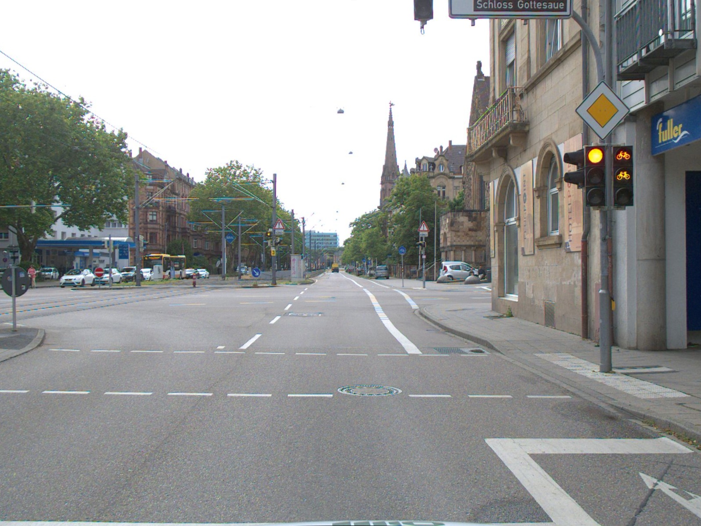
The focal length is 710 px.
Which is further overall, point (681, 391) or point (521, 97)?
point (521, 97)

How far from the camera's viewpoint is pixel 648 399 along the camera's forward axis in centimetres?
782

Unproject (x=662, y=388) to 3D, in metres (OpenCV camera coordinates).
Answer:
(3.77, 1.44, 8.55)

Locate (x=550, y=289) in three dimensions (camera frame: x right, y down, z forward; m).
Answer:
(4.55, 0.58, 16.14)

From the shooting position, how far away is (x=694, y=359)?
35.2 ft

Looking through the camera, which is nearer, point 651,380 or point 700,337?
point 651,380

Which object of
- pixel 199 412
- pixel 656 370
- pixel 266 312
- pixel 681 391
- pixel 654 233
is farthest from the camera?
pixel 266 312

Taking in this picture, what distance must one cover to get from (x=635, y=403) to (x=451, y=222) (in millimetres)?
65244

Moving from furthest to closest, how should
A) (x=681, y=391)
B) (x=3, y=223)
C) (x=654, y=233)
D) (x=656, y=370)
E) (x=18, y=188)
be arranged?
(x=3, y=223) → (x=18, y=188) → (x=654, y=233) → (x=656, y=370) → (x=681, y=391)

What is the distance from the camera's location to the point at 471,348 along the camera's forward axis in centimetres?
1317

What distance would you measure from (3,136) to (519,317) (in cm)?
6278

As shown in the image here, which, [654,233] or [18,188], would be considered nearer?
[654,233]

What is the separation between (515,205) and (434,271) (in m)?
50.5

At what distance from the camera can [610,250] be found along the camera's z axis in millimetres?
12704

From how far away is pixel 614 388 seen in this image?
341 inches

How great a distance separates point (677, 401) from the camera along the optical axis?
7.71m

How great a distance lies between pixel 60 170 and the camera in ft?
232

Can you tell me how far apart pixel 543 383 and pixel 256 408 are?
3875 mm

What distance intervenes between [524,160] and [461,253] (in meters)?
54.9

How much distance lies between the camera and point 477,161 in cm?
2266

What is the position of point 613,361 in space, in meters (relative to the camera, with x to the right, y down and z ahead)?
(4.09, 1.46, 11.01)

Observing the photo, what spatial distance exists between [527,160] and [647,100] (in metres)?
6.40

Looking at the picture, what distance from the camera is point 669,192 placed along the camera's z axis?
12315 mm
